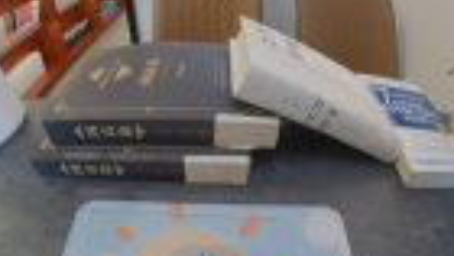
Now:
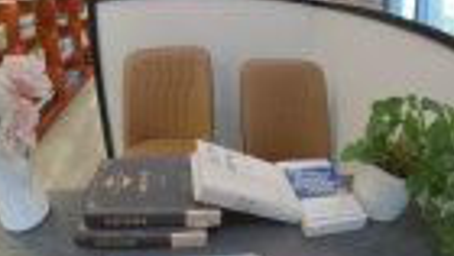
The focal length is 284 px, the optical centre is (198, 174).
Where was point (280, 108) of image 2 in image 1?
[344, 29]
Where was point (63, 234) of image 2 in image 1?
[26, 156]
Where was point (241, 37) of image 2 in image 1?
out of view
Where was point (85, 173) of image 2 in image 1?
hidden
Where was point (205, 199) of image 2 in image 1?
[253, 97]
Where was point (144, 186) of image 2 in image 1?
[149, 78]
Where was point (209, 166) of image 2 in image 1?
[260, 48]
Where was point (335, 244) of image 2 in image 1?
[441, 206]
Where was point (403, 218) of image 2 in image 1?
out of view
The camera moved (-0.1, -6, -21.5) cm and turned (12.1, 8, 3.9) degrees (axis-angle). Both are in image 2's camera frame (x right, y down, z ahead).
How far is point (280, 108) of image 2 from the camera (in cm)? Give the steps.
Match in image 1: (344, 29)
Lens distortion: too large to triangulate
Estimated depth ≈ 109.2 cm
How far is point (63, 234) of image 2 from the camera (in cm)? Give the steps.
Match in image 1: (26, 156)
Lens distortion: too large to triangulate
Estimated depth ≈ 49.9 cm
